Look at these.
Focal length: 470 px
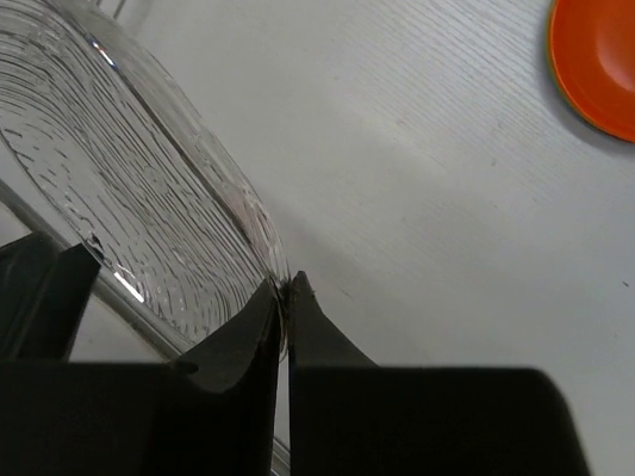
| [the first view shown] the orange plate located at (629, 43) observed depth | 31.0cm |
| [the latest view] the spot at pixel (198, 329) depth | 22.4cm |
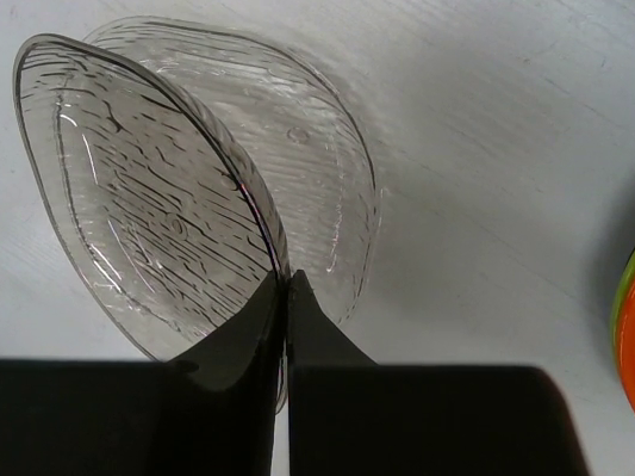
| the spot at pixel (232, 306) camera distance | 19.5cm |
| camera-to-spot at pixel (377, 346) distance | 22.3cm |
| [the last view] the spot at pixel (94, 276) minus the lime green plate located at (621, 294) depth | 7.1cm |
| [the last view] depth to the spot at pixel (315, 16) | 16.1cm |
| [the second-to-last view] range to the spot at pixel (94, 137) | 18.8cm |
